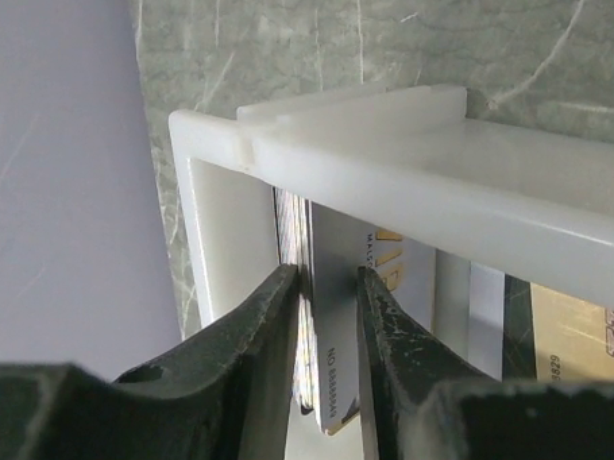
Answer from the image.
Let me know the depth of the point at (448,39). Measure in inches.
That's 6.1 inches.

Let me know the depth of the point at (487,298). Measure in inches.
That's 6.7 inches.

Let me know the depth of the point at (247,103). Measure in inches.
That's 9.8 inches.

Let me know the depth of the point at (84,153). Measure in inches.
That's 13.6 inches.

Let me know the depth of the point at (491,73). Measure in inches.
That's 5.8 inches.

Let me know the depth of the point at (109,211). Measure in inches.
That's 14.5 inches.

